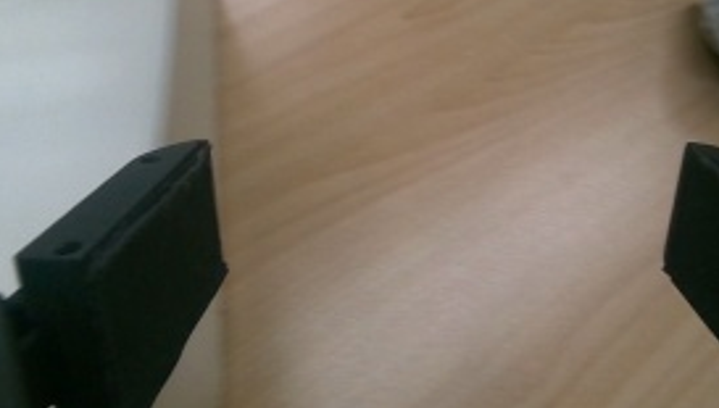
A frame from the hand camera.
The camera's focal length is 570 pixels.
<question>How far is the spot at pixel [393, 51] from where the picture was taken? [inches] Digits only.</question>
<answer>10.6</answer>
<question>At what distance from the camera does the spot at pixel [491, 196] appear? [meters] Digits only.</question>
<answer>0.227</answer>
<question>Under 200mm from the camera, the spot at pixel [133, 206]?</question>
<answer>Yes.</answer>
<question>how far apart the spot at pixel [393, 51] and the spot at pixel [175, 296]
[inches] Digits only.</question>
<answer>8.0</answer>
